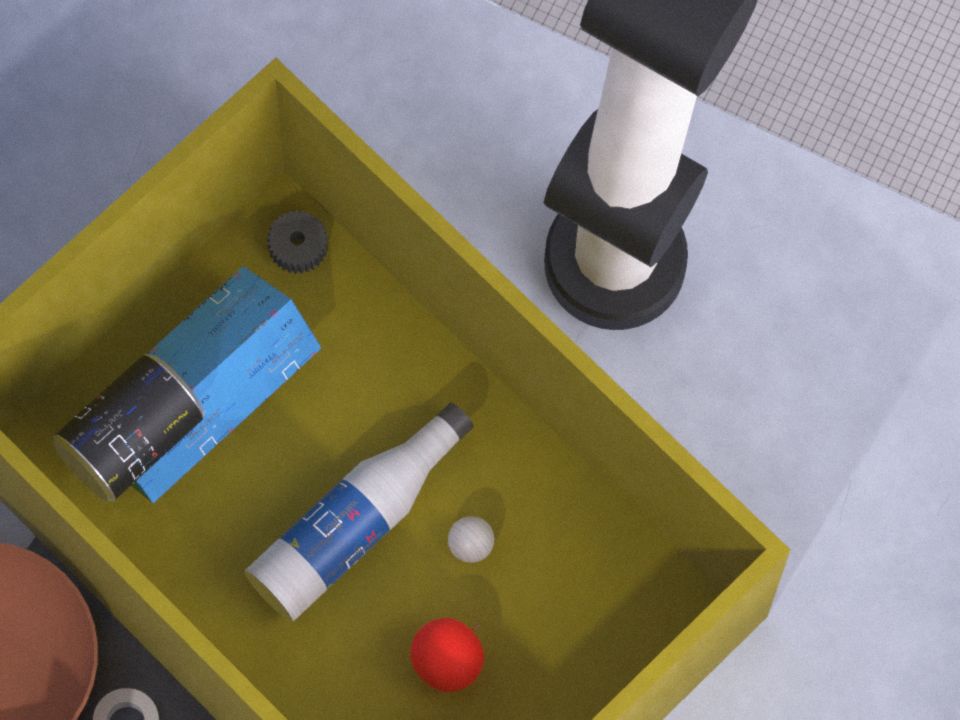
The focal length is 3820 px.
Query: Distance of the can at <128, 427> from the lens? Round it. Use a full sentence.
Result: The distance from the camera to the can at <128, 427> is 3.2 meters.
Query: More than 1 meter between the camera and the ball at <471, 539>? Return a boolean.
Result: true
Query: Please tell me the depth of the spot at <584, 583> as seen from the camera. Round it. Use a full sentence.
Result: The spot at <584, 583> sits 3.3 meters from the camera.
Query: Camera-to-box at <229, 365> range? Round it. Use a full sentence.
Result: The box at <229, 365> is at a depth of 3.3 meters.
